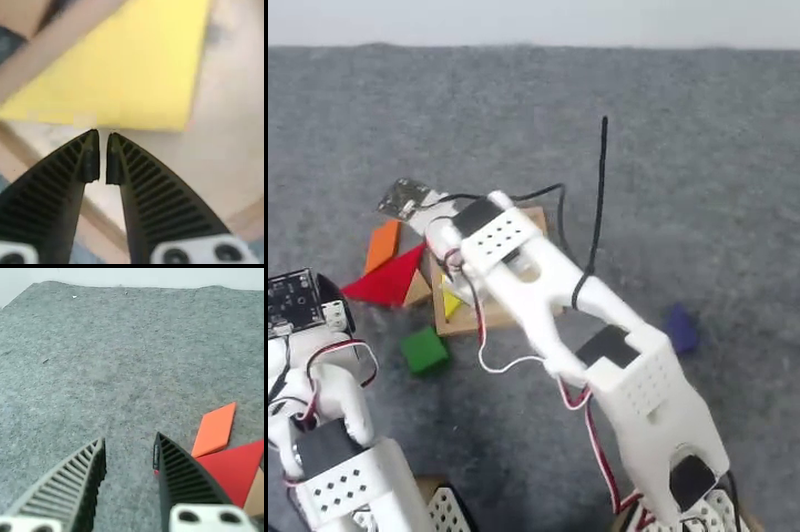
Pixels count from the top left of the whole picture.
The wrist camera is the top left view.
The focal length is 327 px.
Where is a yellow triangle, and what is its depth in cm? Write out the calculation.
Location: (135, 68)
Opposite edges: (105, 20), (187, 120)
Apparent size = √((187 - 105)² + (120 - 20)²) = 129 px
True size ≈ 4.9 cm
Distance from the camera = focal length × true size / apparent size = 327 × 4.9 / 129 = 12.4 cm
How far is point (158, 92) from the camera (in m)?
0.124
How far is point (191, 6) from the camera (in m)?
0.115
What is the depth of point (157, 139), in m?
0.132
